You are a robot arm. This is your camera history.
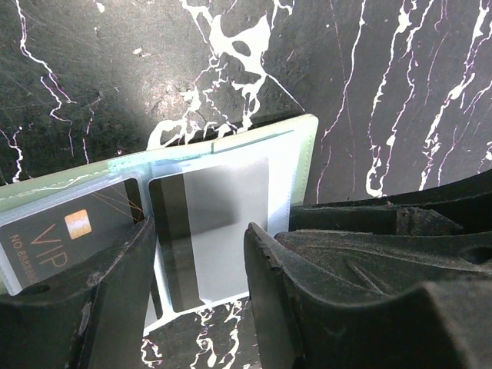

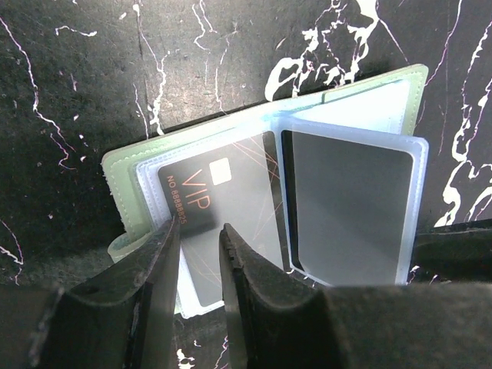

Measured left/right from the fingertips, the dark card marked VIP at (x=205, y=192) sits 0.4 centimetres right.
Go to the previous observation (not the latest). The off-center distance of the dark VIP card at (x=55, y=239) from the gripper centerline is 5.5 centimetres left.
